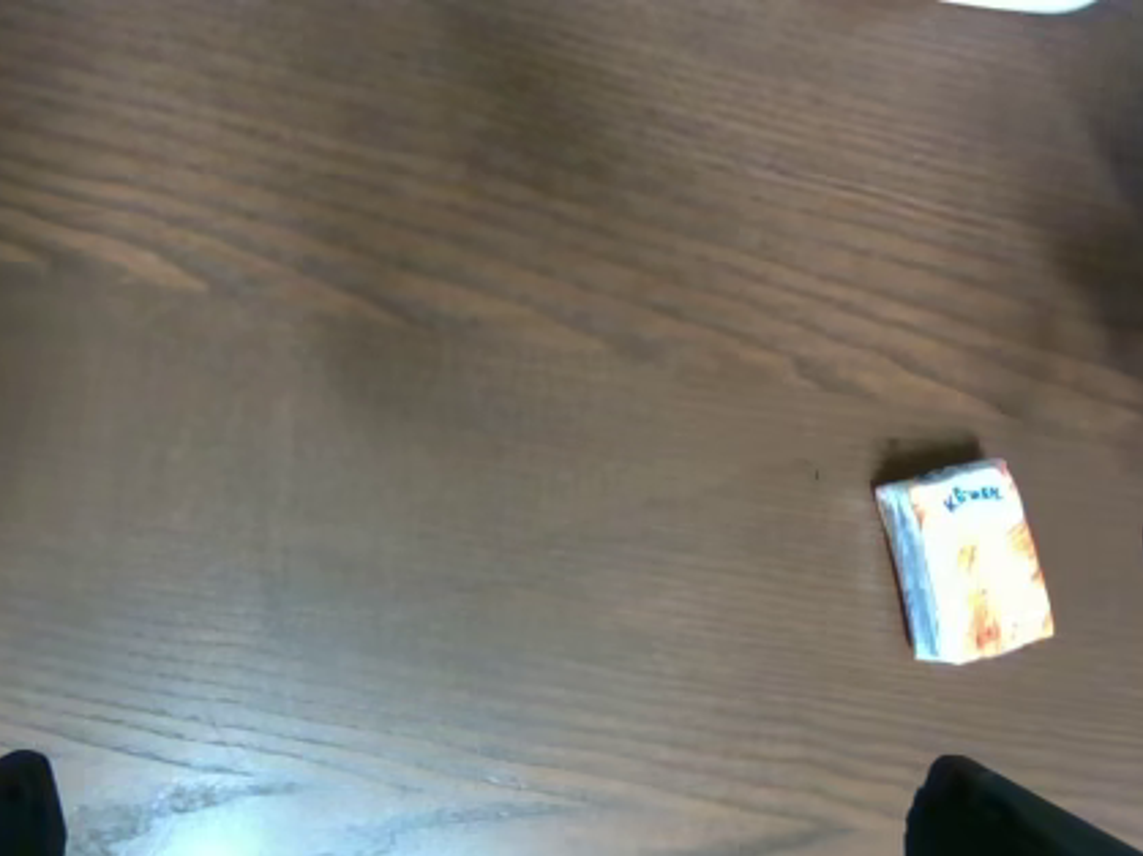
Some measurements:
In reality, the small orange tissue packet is 2in wide.
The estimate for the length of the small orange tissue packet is 3in.
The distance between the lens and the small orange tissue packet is 14in.
